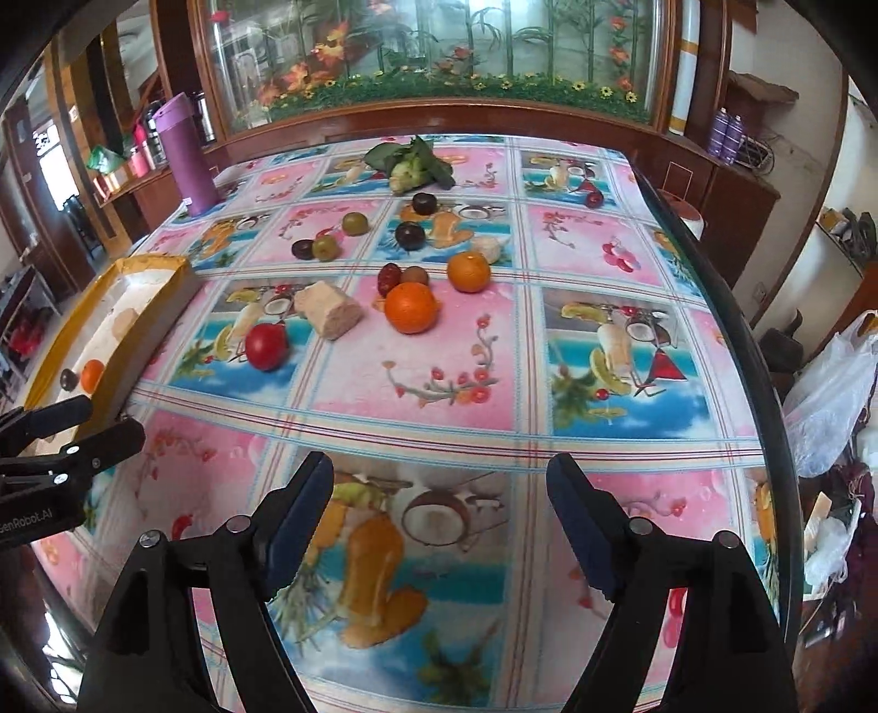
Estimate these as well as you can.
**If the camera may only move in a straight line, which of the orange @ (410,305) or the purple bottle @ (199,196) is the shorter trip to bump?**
the orange

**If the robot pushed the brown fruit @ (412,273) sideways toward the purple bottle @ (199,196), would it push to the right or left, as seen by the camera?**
left

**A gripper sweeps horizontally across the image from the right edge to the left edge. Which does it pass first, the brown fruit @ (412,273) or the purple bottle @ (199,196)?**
the brown fruit

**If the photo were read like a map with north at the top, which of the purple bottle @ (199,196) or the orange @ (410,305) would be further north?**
the purple bottle

